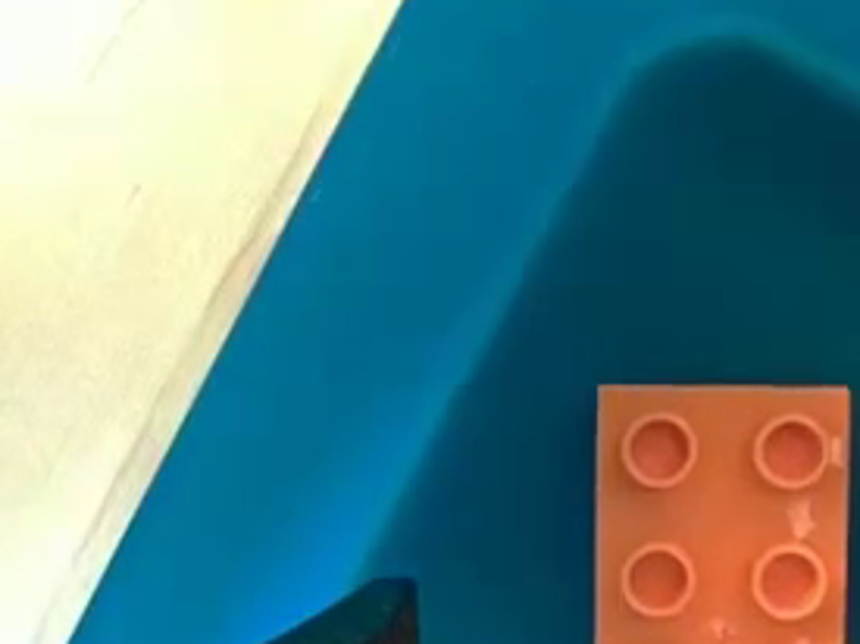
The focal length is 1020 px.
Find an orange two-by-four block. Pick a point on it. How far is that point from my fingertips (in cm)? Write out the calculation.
Where the fingertips would meet: at (672, 634), depth ~ 11.0 cm
Orange two-by-four block: at (720, 489), depth ~ 11.8 cm
Forward = object depth - fingertip depth = 11.8 - 11.0 = 0.8 cm
Right of the fingertips ~ 0.6 cm
Down from the fingertips ~ -1.5 cm
Straight-line distance = sqrt(forward**2 + right**2 + down**2) = sqrt(0.8**2 + 0.6**2 + (-1.5)**2) = 1.8 cm
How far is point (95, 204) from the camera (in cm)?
14.9
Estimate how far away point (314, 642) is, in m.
0.09
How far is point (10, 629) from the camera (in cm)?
15.5
